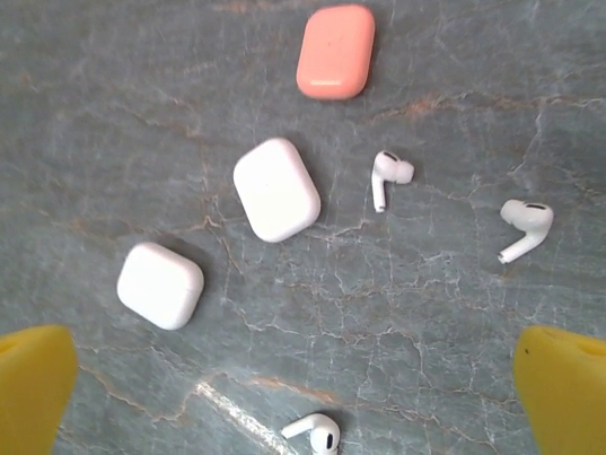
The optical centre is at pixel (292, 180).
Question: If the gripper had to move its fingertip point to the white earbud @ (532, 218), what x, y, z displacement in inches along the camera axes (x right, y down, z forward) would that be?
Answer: 4.3, -0.7, 4.3

